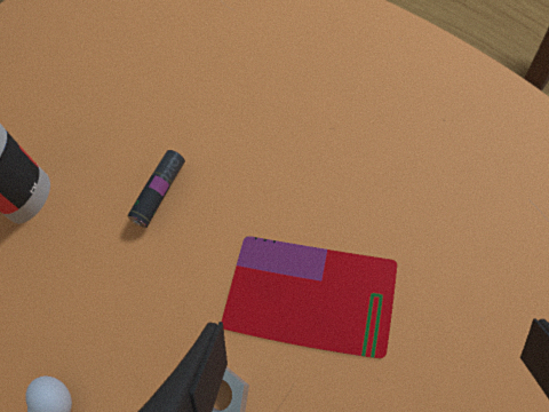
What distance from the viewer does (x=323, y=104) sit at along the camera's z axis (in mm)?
250

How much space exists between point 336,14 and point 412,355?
29.0cm

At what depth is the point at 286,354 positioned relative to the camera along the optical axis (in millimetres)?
173

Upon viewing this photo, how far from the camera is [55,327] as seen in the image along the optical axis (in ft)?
0.627

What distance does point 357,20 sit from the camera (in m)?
0.299

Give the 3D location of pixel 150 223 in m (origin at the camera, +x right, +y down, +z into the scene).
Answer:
(-0.077, 0.011, 0.218)

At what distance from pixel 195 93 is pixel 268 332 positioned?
18.5cm

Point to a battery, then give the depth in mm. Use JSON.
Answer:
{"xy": [156, 189], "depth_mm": 214}

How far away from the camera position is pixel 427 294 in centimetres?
17.9

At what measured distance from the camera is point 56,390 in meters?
0.154

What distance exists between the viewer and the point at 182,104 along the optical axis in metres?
0.265

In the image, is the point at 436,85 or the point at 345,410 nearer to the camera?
the point at 345,410

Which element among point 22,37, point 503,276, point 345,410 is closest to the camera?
point 345,410

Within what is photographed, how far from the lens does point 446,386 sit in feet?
0.505

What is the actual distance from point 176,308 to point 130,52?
24.9 cm

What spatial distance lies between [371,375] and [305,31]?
0.271 m

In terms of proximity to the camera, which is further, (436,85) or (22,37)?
(22,37)

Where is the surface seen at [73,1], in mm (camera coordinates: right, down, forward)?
(-284, -278, 403)

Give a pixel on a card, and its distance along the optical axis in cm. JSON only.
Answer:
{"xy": [312, 296], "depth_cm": 18.5}
